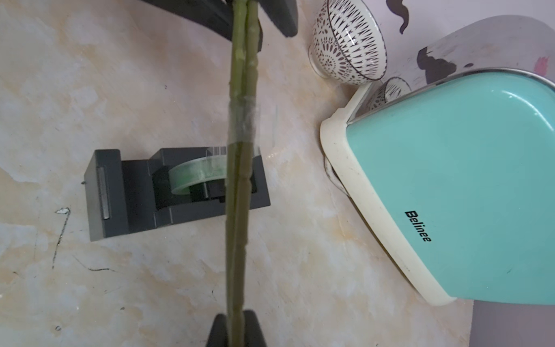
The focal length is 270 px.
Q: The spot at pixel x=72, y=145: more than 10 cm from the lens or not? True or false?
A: true
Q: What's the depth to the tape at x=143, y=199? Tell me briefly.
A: The depth of the tape at x=143, y=199 is 16.1 cm.
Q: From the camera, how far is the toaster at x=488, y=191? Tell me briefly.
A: Relative to the camera, the toaster at x=488, y=191 sits at a depth of 27.8 cm.
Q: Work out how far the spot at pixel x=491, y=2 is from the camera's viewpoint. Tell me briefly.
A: From the lens, the spot at pixel x=491, y=2 is about 43.8 cm away.
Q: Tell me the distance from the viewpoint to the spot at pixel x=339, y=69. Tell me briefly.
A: The estimated depth of the spot at pixel x=339, y=69 from the camera is 33.1 cm.
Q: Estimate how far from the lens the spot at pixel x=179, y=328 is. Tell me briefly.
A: The spot at pixel x=179, y=328 is at a depth of 19.2 cm.
